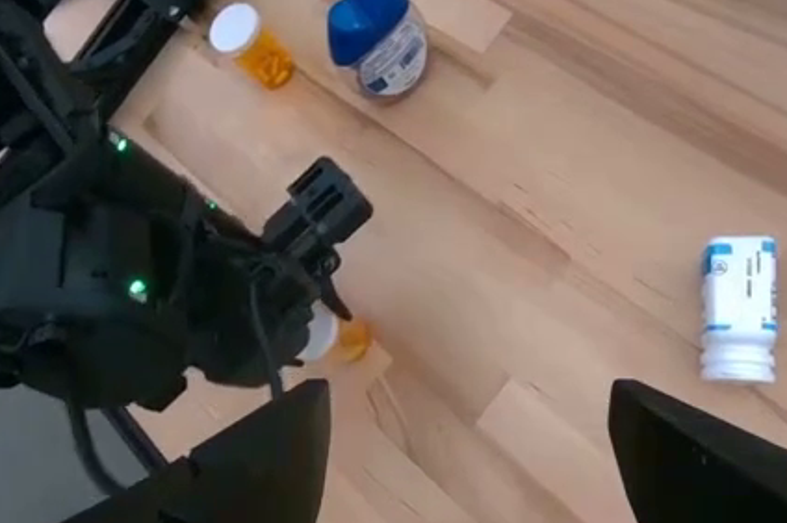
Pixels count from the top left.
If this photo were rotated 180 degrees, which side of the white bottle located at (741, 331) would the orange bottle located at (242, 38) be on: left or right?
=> Right
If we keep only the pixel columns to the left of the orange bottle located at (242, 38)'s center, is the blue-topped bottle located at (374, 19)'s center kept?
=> No
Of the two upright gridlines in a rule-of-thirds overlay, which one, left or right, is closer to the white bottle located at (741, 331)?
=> Right
